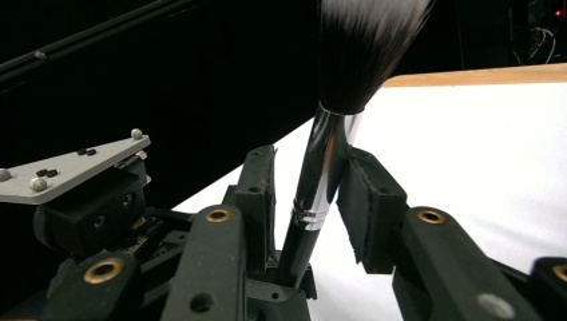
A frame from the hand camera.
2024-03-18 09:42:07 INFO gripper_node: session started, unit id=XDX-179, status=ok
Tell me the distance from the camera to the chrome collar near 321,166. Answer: Approximately 9.3 cm.
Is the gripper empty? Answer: No, it has a brush between its fingers.
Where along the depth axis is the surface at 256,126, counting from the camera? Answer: Approximately 111.3 cm.
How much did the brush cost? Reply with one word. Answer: Unknown
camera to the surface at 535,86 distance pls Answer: Approximately 32.9 cm.
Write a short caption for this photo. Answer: Robot gripper holding a makeup brush
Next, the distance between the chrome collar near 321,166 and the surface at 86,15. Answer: Approximately 100.0 cm.
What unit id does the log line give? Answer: XDX-179
